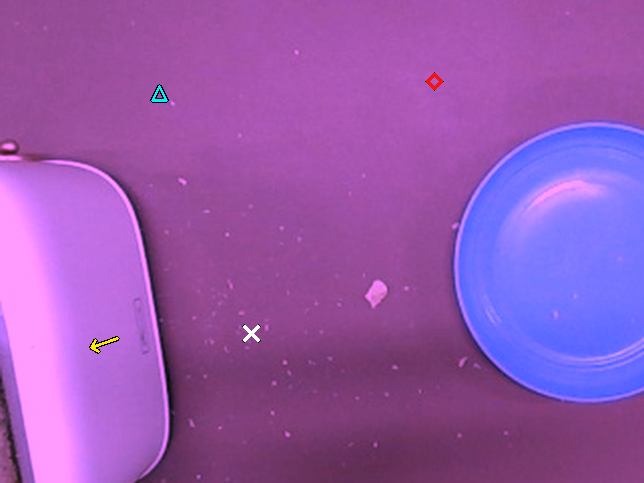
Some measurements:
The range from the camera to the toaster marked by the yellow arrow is 459 millimeters.
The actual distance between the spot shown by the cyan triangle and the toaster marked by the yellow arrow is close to 199 millimeters.
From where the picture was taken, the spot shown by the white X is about 576 millimeters away.
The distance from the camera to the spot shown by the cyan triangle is 573 millimeters.
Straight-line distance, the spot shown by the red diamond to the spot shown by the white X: 223 millimeters.
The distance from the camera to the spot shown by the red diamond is 552 millimeters.
